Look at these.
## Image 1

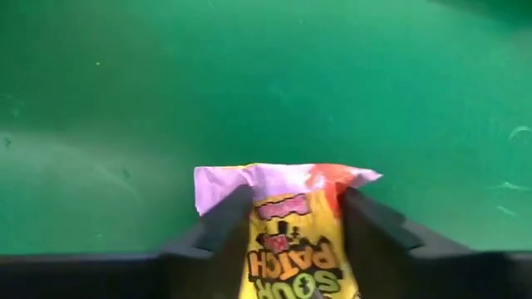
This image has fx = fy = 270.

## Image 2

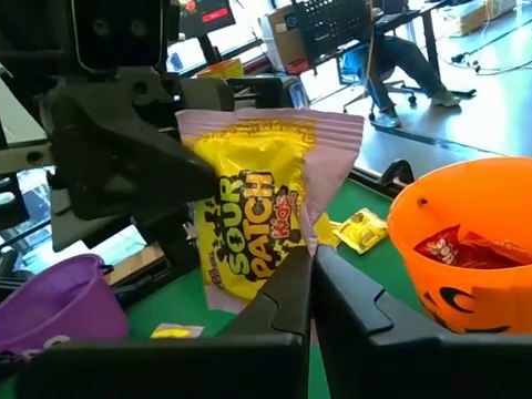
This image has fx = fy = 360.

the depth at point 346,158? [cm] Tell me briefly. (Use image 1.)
About 11.5 cm.
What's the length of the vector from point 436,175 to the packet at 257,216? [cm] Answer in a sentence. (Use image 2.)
I'd say 34.3 cm.
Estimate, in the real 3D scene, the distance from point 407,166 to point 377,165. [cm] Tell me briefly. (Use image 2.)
About 196.3 cm apart.
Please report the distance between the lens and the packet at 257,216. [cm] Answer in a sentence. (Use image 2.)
I'd estimate 11.6 cm.
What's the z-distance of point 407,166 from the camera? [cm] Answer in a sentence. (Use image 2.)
Point 407,166 sits about 64.8 cm away.
